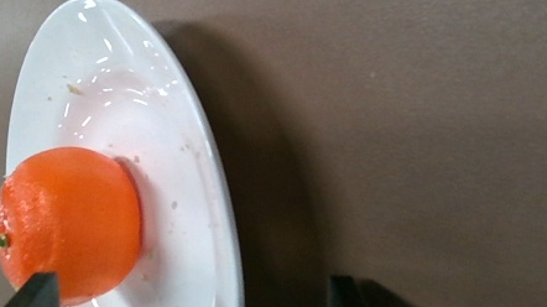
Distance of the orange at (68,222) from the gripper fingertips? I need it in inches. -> 2.9 in in a straight line.
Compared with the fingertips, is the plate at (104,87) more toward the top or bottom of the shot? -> The plate at (104,87) is nearer the top of the shot than the fingertips.
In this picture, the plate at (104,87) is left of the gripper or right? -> Left, judging by the image.
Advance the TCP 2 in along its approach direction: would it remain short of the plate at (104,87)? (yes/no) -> yes
